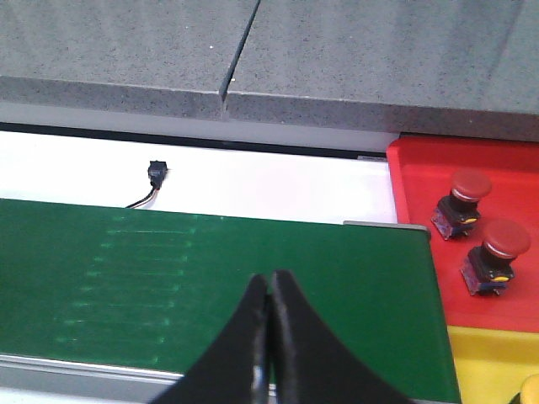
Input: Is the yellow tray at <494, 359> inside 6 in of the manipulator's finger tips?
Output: no
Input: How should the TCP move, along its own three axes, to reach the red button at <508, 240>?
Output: right 8.0 in, down 3.7 in, forward 8.9 in
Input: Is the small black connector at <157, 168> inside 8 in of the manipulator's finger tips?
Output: no
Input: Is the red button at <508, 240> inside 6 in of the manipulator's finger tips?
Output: no
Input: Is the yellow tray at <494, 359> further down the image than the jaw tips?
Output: yes
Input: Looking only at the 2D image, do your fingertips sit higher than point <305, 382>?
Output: yes
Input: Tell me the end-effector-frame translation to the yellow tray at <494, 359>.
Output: right 7.6 in, down 7.5 in, forward 7.5 in
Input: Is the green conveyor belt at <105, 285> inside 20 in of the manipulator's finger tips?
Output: yes
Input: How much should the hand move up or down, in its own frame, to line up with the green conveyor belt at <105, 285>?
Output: down 4.7 in
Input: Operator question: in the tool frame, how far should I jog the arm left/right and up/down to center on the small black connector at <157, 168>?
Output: left 5.6 in, down 3.2 in
